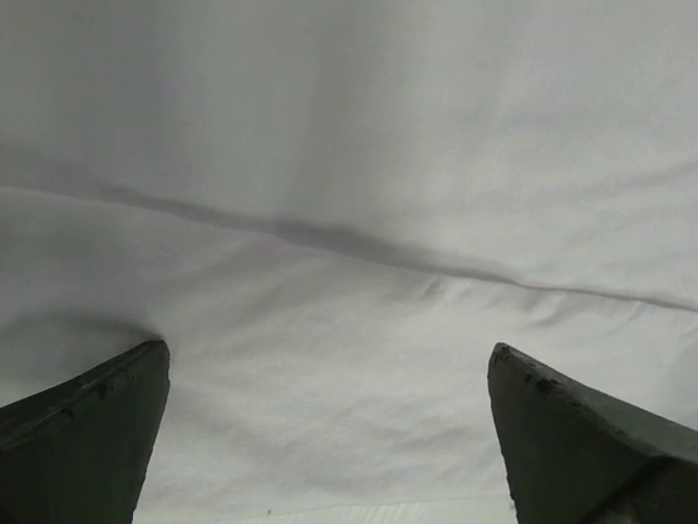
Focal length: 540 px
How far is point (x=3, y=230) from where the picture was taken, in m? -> Roughly 0.118 m.
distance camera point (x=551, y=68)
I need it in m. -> Roughly 0.158 m.
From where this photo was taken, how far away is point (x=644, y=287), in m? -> Roughly 0.225 m.
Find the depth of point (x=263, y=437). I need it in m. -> Roughly 0.178 m.
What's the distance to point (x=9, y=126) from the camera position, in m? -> Roughly 0.110 m.
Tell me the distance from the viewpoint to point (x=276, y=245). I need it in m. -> Roughly 0.148 m.
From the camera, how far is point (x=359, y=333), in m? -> Roughly 0.174 m.
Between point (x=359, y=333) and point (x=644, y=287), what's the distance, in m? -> Roughly 0.129 m.
